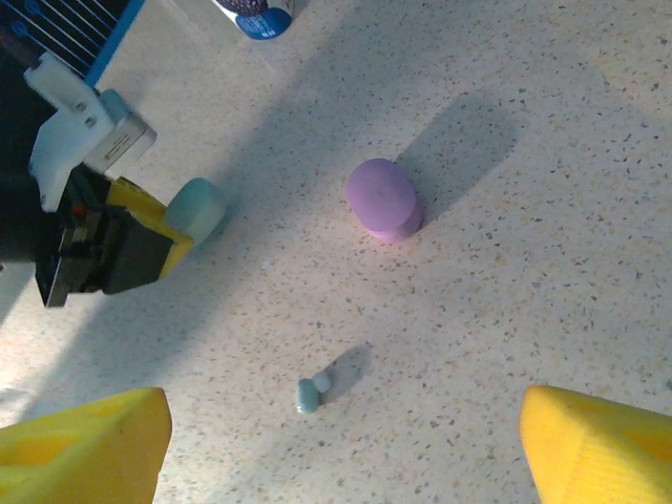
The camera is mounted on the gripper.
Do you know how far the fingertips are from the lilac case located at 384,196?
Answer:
Roughly 18.4 centimetres.
